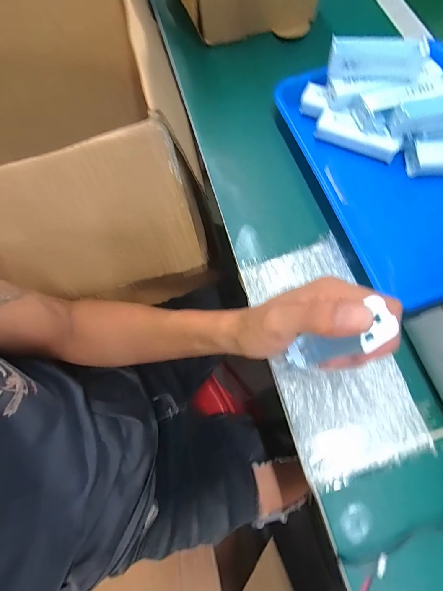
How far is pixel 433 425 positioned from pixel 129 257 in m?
0.366

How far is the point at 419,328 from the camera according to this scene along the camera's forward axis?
25.8 cm

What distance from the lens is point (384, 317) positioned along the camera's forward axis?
177 millimetres

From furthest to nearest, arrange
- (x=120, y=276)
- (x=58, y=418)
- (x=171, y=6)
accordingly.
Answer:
1. (x=171, y=6)
2. (x=120, y=276)
3. (x=58, y=418)

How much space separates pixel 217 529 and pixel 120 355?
316 mm

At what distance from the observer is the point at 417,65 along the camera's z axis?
11.77 inches

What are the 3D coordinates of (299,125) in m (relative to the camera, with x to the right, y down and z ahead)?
(0.115, -0.249, 0.402)

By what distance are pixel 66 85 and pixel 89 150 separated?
0.349m

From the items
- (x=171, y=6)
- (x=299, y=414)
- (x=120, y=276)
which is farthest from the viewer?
(x=171, y=6)

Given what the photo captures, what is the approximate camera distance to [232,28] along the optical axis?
16.88 inches

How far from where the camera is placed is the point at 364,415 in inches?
10.93

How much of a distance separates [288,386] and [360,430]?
7.7 cm

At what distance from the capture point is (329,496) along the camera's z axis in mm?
269

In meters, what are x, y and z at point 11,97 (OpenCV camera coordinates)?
(-0.373, -0.357, 0.524)

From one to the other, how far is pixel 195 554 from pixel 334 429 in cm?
46.5

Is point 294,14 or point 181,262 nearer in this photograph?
point 181,262

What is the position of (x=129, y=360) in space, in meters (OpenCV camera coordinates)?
(-0.104, 0.073, 0.349)

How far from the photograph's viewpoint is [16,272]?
1.114ft

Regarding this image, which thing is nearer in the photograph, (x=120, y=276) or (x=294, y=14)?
(x=120, y=276)

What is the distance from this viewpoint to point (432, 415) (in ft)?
0.899

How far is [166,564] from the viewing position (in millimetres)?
553

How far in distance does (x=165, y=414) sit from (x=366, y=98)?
50.0cm

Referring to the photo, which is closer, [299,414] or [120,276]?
[299,414]
